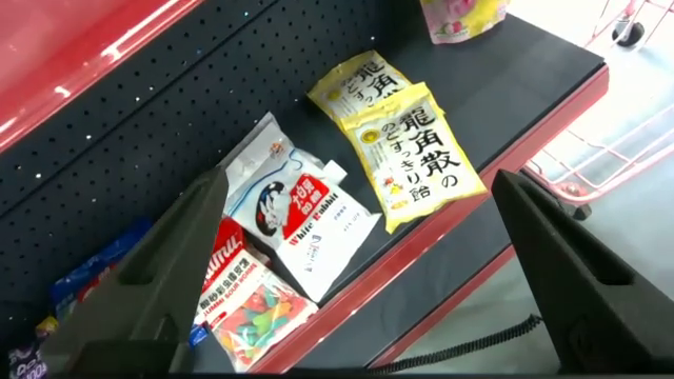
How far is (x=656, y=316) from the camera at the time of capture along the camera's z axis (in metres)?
0.070

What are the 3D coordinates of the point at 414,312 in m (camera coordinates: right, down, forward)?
(0.177, 0.262, 0.787)

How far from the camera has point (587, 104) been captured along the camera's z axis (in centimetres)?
48.5

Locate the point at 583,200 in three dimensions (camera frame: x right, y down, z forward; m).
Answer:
(0.551, 0.007, 0.764)

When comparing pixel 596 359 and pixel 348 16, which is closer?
pixel 596 359

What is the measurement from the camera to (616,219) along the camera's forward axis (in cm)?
85.6

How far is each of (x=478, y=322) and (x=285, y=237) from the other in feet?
2.010

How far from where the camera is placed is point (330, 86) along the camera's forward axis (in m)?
0.560

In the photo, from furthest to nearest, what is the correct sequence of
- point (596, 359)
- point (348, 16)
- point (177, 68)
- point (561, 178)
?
point (561, 178)
point (348, 16)
point (177, 68)
point (596, 359)

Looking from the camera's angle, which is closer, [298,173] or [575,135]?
[298,173]

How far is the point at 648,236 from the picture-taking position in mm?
829

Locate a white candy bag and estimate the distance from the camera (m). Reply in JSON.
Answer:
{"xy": [300, 215], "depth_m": 0.454}

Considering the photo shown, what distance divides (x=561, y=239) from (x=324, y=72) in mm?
536

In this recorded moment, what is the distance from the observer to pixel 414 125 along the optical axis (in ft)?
1.568

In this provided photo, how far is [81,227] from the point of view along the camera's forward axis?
494mm

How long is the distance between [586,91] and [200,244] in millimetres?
553

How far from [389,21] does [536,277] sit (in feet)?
1.882

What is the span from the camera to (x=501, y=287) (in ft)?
2.774
